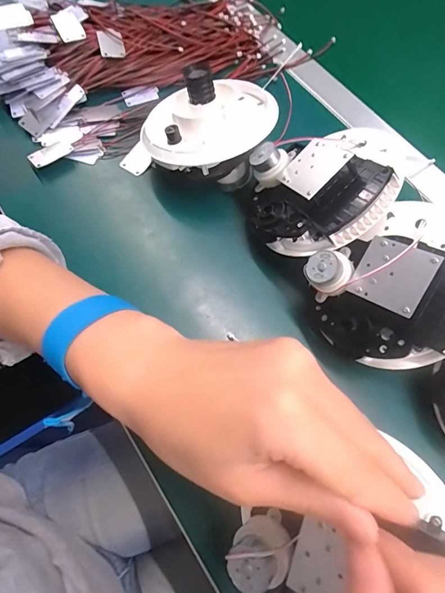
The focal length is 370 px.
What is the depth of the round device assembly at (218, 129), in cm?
33.6
